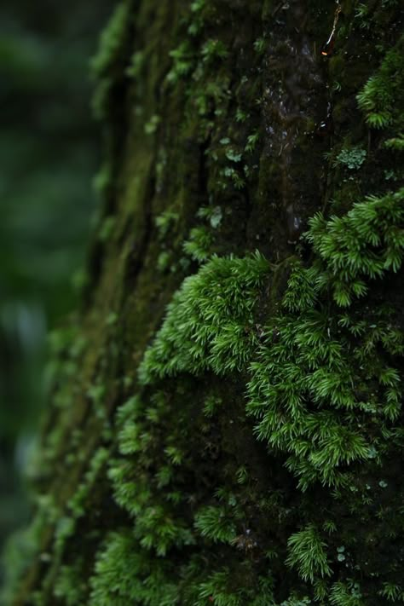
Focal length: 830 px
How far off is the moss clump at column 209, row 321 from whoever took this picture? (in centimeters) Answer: 33.9 cm.
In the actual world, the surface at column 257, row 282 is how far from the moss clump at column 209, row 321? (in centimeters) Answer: 2.5 cm.
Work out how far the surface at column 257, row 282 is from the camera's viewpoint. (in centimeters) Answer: 33.8 cm.
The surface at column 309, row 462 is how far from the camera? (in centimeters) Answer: 31.5 cm.
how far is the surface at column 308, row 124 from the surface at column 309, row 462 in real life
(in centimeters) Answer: 13.4 cm.
